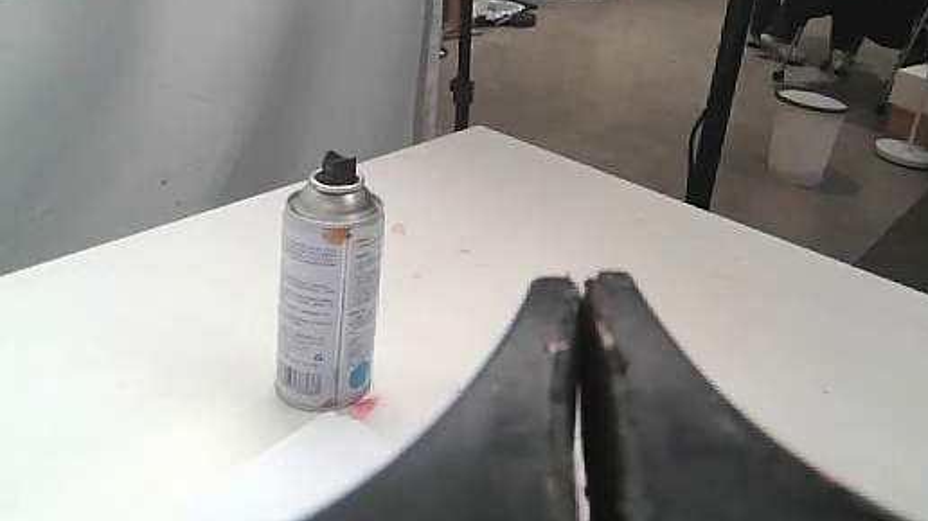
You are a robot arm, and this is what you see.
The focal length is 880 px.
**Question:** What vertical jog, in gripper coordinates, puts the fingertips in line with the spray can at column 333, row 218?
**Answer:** 15.7 centimeters down

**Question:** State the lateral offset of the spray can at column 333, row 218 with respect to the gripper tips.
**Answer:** 14.3 centimeters left

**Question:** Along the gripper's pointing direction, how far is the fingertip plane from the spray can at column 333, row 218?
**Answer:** 37.5 centimeters

